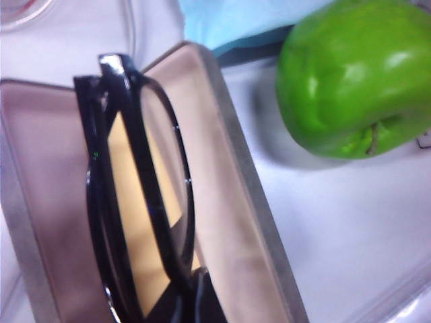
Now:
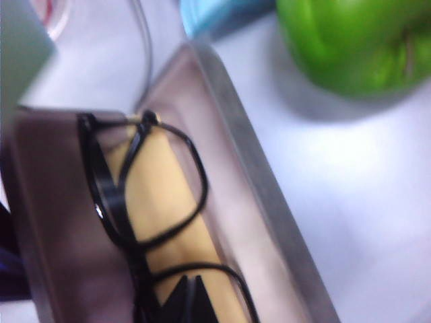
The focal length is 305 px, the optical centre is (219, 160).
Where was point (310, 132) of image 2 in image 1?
[275, 172]
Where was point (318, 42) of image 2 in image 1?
[313, 114]
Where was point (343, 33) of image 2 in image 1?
[335, 116]
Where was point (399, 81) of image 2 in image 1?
[357, 155]
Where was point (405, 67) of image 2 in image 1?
[364, 146]
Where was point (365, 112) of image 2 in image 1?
[319, 165]
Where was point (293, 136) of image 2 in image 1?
[261, 172]
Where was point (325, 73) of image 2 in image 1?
[309, 137]
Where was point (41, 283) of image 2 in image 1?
moved
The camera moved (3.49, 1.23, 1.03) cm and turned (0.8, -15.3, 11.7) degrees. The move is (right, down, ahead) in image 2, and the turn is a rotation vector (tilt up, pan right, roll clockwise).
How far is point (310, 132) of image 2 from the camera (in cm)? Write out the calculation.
Same point in image 1: (275, 172)
Lens distortion: small
With the camera's turn undone = (275, 172) rotated by (-0.8, 15.3, -11.7) degrees = (367, 156)
Shift in x = 367 - 310 = 57 px
Pixels from centre = 367 - 219 = 148 px
Depth = (focal length * move right - pixels from centre * move ahead) / shift = (305 * 3.49 - 148 * 1.03) / 57 = (1064.45 - 152.44) / 57 = 912.01 / 57 = 16.0 cm
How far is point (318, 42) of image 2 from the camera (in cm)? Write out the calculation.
Same point in image 1: (313, 114)
Lens distortion: small
With the camera's turn undone = (313, 114) rotated by (-0.8, 15.3, -11.7) degrees = (399, 84)
Shift in x = 399 - 318 = 81 px
Pixels from centre = 399 - 219 = 180 px
Depth = (focal length * move right - pixels from centre * move ahead) / shift = (305 * 3.49 - 180 * 1.03) / 81 = (1064.45 - 185.4) / 81 = 879.05 / 81 = 10.9 cm
